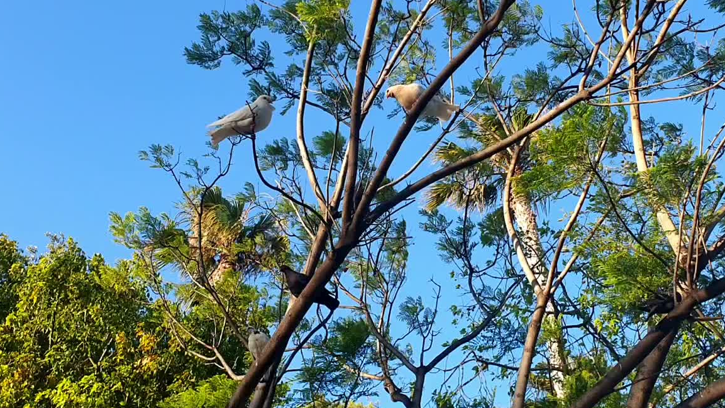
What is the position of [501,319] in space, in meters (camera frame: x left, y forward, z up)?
(-1.20, 6.43, -1.00)

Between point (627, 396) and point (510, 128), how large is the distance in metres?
2.40

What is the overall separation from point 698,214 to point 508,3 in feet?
5.18

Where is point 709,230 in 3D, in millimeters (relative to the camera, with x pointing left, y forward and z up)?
(-2121, 4541, -161)

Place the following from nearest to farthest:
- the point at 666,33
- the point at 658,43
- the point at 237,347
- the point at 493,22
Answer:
1. the point at 493,22
2. the point at 658,43
3. the point at 666,33
4. the point at 237,347

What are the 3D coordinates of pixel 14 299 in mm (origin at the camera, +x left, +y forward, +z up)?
(5001, 10604, -1374)

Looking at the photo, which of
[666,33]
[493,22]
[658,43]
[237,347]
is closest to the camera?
[493,22]

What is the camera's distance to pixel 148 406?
8.36 metres

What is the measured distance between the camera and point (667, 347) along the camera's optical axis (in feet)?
14.9

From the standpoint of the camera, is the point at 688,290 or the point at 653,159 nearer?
the point at 688,290

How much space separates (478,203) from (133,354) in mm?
4435

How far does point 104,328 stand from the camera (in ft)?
29.0

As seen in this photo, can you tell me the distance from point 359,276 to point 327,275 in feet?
9.48

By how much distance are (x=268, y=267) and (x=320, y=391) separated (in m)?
1.14

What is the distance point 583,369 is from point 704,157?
228cm

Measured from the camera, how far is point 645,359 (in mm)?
4561

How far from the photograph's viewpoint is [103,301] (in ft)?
30.0

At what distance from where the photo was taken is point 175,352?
855 cm

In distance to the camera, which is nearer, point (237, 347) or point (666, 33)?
point (666, 33)

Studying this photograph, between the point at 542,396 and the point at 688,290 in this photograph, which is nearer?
the point at 688,290

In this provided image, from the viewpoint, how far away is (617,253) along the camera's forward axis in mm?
4549

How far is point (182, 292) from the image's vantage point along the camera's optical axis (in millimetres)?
6752

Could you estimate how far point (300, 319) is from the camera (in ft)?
12.9
